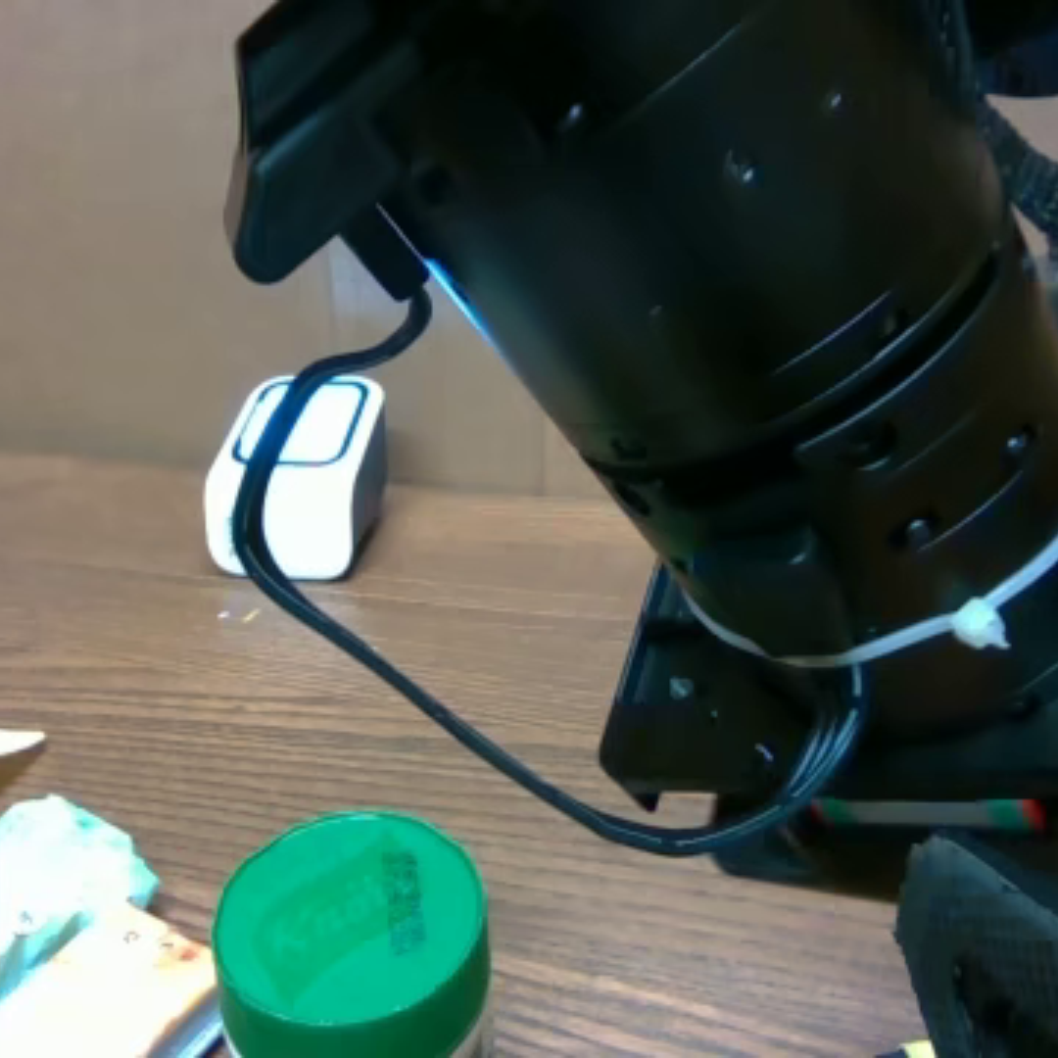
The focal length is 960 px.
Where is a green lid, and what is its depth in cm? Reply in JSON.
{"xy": [351, 941], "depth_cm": 22.0}
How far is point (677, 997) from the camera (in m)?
0.294
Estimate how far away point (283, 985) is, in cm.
21.0
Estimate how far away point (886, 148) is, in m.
0.105
